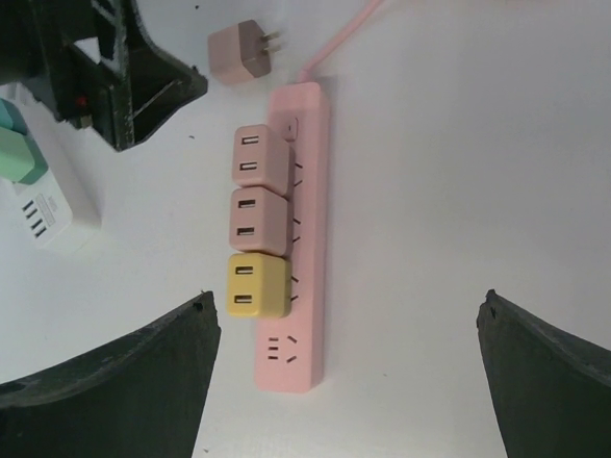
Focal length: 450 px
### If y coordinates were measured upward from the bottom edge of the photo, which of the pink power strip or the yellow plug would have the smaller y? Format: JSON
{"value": "the yellow plug"}

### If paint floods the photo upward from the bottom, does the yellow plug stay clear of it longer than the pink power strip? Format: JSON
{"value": "no"}

